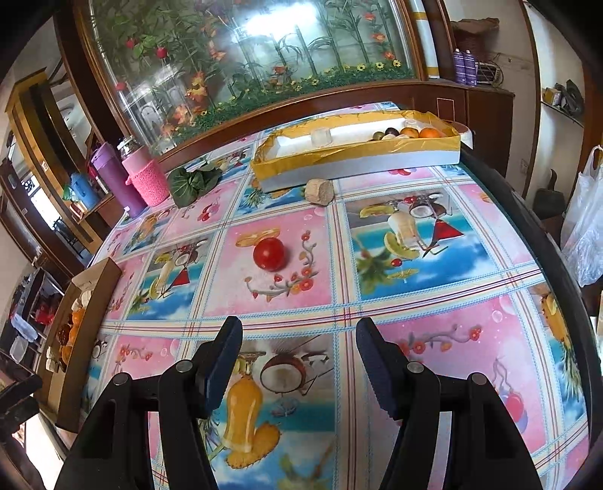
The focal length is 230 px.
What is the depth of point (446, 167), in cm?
24.6
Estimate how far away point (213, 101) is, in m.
1.058
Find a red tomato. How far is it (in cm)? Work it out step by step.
Pixel: (268, 252)
Endpoints: (268, 238), (270, 271)
Size in pixels = √((270 - 268)² + (271 - 238)²) = 33 px
Physical size ≈ 3.0 cm
Distance = focal length × physical size / size in pixels = 230 × 3.0 / 33 = 20.9 cm
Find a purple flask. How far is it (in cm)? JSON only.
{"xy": [120, 191], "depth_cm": 44.6}
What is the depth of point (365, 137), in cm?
36.2
